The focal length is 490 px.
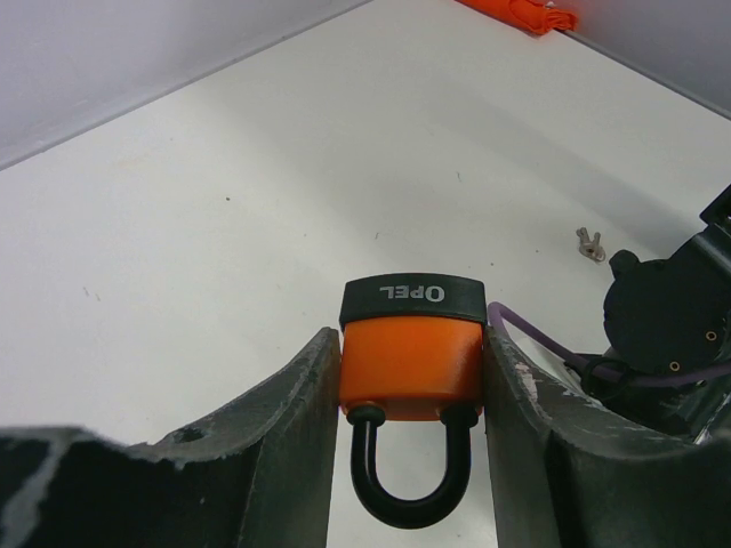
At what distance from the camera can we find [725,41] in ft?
2.177

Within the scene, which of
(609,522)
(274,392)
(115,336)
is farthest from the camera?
(115,336)

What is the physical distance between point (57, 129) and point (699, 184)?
2.735 ft

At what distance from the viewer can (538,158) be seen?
24.29 inches

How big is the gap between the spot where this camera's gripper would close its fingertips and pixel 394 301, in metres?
0.013

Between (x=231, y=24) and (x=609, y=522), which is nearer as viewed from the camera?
(x=609, y=522)

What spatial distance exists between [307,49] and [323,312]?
1.552 feet

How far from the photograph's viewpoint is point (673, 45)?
72.5 cm

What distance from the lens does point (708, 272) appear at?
202 mm

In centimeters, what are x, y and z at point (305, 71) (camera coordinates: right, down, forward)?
(-8.7, -30.2, 74.7)

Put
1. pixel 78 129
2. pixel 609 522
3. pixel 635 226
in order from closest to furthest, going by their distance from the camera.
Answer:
pixel 609 522 → pixel 635 226 → pixel 78 129

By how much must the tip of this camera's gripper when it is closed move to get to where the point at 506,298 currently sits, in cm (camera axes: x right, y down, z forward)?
(13.4, 0.7, 35.6)

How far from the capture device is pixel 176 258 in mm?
562

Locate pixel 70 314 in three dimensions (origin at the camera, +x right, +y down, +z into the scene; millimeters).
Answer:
(-295, 41, 530)

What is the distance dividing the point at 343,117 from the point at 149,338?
374mm

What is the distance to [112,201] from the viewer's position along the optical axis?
616mm

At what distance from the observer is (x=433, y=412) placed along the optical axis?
0.452ft

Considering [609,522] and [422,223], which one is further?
[422,223]

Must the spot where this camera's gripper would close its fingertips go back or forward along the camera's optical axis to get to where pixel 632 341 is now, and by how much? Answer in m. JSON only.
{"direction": "forward", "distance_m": 0.079}

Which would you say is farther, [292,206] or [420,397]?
[292,206]

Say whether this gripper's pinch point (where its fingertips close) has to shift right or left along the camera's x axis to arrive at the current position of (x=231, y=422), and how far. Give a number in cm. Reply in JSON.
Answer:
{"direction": "left", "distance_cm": 3.7}

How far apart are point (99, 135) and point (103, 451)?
2.453 feet

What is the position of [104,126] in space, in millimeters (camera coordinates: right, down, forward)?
(-345, -197, 696)

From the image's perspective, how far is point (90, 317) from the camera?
1.725 feet

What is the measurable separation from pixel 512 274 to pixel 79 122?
0.601 metres

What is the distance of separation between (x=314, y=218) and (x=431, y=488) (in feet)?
1.050

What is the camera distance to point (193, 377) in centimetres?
48.1
